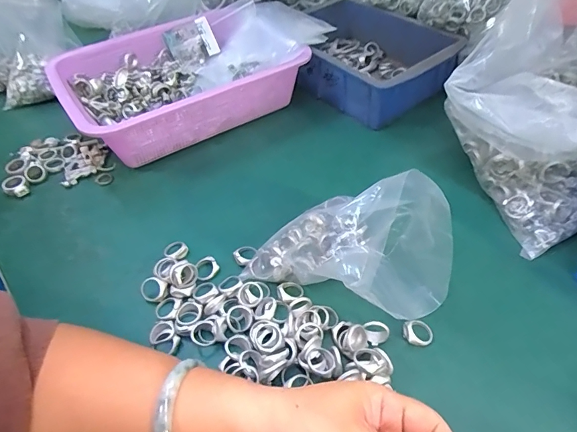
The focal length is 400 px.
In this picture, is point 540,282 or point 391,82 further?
point 391,82

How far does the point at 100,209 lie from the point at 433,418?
397 mm

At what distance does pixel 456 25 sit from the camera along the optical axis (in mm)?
542

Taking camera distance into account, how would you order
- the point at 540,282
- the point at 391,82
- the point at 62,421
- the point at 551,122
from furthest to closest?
the point at 391,82
the point at 540,282
the point at 551,122
the point at 62,421

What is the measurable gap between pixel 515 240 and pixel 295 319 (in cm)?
23.7

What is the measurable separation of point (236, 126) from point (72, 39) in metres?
0.382

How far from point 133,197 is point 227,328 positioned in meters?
0.218

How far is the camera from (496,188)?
419 mm

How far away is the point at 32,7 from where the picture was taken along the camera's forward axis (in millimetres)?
593

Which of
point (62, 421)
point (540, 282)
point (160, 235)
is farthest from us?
point (160, 235)

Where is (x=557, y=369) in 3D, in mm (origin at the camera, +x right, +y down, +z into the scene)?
(215, 123, 311)

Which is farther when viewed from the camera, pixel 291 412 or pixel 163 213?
pixel 163 213

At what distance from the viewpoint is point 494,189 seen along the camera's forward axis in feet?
1.379

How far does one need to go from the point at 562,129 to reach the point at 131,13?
2.316 feet

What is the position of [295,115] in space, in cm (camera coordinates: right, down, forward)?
(1.0, -14.5, 57.6)

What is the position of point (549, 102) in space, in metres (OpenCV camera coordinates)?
(0.222, -0.096, 0.337)

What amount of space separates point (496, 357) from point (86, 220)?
42.9cm

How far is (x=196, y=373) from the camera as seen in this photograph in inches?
10.13

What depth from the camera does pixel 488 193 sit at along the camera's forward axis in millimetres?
429

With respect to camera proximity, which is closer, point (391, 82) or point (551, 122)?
point (551, 122)

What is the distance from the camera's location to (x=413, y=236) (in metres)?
0.330

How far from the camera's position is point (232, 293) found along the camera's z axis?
0.360 m

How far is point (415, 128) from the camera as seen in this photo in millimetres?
527
